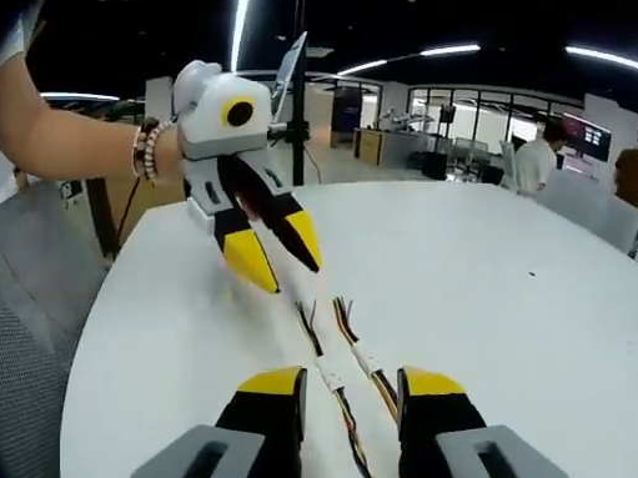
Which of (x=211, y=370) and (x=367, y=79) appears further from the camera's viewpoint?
(x=367, y=79)

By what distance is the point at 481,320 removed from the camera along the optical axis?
0.751ft

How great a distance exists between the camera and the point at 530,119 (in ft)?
12.625

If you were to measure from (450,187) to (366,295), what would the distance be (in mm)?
648

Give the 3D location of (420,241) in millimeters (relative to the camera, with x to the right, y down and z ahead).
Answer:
(159, 3, 395)

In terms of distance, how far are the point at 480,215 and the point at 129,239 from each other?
0.732m

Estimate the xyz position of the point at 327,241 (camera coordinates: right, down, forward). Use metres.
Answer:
(0.013, 0.004, 0.383)

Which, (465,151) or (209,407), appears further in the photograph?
(465,151)

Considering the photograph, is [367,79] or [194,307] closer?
[194,307]

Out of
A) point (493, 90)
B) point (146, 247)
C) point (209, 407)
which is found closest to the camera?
point (209, 407)

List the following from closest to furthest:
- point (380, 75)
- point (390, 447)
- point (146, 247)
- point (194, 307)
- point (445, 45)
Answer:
point (390, 447) → point (194, 307) → point (146, 247) → point (445, 45) → point (380, 75)

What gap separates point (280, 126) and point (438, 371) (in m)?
0.572

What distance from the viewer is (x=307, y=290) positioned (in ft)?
0.914

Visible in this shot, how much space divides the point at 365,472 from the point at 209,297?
0.223m

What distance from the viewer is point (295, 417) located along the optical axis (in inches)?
2.78

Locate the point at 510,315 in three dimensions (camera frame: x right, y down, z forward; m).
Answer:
(0.213, 0.084, 0.230)

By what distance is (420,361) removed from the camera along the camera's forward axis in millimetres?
190

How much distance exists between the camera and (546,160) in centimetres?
146.7

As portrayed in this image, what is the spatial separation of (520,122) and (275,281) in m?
6.407

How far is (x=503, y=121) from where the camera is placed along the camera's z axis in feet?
14.556

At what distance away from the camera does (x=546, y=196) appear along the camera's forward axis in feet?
2.366

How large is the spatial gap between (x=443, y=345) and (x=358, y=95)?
6.298 metres

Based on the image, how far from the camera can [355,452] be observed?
123 mm
